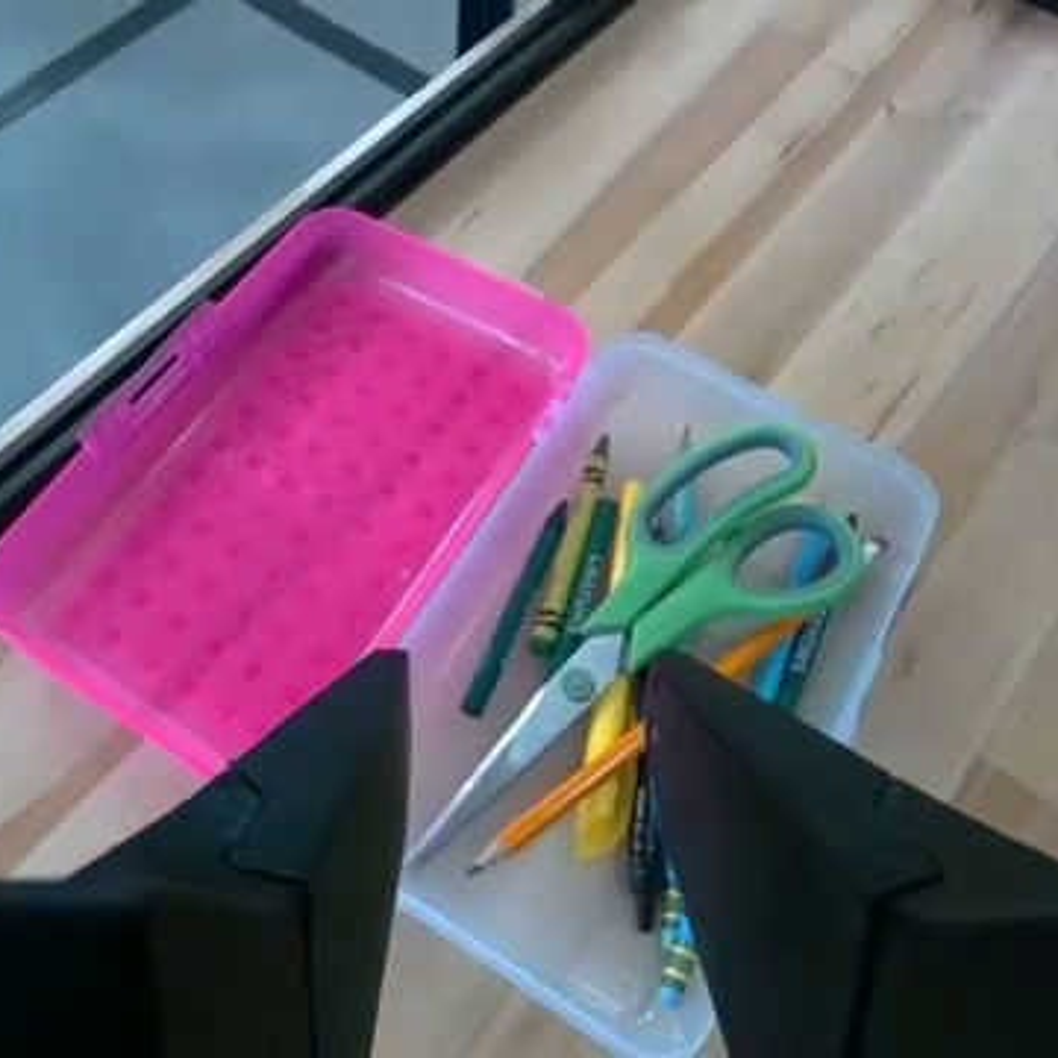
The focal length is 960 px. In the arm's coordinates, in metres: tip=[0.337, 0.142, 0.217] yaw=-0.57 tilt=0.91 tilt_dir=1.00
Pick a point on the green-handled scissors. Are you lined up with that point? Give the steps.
Green-handled scissors: pixel (674, 592)
Spot straight below the gripper: (490, 967)
Error right in the image ~ 0.062 m
Error up in the image ~ 0.112 m
Image right, in the arm's axes = (cos(yaw), sin(yaw)) = (cos(-0.57), sin(-0.57)) = (0.842, -0.540)
Image up, in the arm's axes = (-sin(yaw), cos(yaw)) = (0.540, 0.842)
Move = error right * image right + error up * image up = 0.062 * (0.842, -0.540) + 0.112 * (0.540, 0.842) = (0.113, 0.061) m
Target = tip + move = (0.337, 0.142) + (0.113, 0.061) = (0.450, 0.203) m
Distance to move = sqrt(0.113**2 + 0.061**2) = 0.128 m
Lined up (within 0.02 m)? 0.128 >= 0.02, so no
